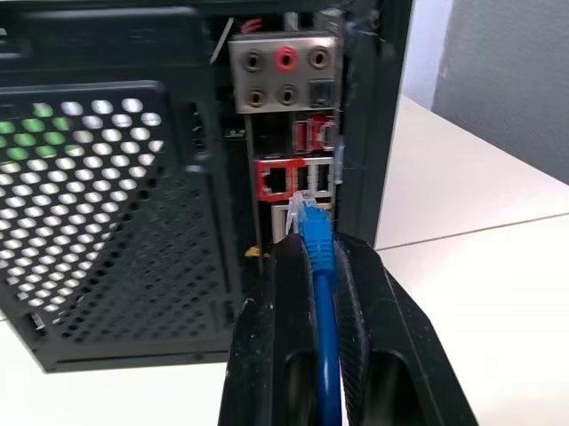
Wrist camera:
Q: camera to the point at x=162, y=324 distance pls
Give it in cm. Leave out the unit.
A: 19.7
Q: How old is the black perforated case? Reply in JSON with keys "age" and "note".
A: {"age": null, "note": "The age can't be told from the photo."}
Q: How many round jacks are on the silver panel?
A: There are five round jacks on the silver panel.
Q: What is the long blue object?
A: It is a blue network cable with a clear plug on its end.
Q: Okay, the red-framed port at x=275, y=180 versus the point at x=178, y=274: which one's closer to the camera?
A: red-framed port at x=275, y=180
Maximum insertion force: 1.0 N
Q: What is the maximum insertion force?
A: The maximum insertion force is 1.0 N.
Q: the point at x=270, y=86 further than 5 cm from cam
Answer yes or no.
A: Yes
